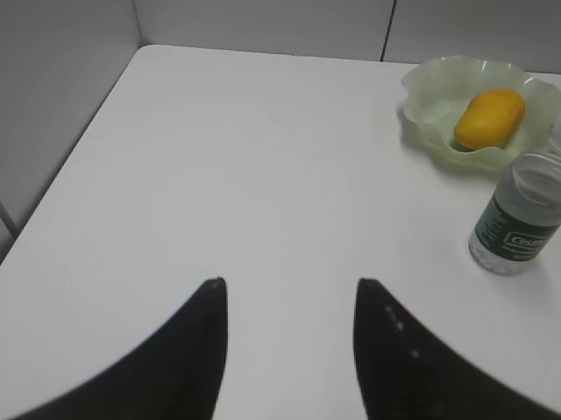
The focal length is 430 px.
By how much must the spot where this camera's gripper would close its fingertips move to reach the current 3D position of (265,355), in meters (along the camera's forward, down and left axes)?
(0.241, 0.100, 0.016)

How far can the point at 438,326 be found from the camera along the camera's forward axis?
0.384m

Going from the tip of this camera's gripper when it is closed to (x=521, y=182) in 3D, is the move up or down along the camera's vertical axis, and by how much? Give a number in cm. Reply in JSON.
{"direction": "up", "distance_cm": 4.5}

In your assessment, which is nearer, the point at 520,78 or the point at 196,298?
the point at 196,298

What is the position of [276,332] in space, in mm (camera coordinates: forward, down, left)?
(375, 121, 3)

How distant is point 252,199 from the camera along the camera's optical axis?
48.3cm

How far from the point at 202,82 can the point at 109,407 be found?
0.619 meters

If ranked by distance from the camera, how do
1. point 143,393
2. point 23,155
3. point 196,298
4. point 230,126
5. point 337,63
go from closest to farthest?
point 143,393 < point 196,298 < point 23,155 < point 230,126 < point 337,63

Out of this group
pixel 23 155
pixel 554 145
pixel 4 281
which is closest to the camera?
pixel 554 145

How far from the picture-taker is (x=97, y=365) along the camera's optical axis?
0.351 meters

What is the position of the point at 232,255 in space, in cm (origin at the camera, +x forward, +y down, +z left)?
(42.9, 6.2, 4.8)

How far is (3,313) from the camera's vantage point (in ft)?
1.242

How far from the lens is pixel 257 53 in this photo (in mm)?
707

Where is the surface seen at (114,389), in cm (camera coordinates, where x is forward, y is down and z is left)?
(6.8, 3.1, 2.6)

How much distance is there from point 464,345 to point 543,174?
0.157 meters

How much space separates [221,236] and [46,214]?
18.7cm

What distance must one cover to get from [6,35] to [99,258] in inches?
8.80

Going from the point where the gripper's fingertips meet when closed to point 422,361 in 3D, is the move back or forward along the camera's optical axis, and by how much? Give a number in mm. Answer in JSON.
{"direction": "back", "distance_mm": 42}

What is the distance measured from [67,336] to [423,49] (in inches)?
24.64

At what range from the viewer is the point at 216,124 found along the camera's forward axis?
0.575 meters

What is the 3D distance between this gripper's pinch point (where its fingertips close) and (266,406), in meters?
0.250

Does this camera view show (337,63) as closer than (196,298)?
No

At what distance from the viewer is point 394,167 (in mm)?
527

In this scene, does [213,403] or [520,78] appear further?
[520,78]

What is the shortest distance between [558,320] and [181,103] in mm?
506

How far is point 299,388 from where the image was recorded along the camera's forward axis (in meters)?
0.344

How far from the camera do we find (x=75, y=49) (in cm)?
52.1
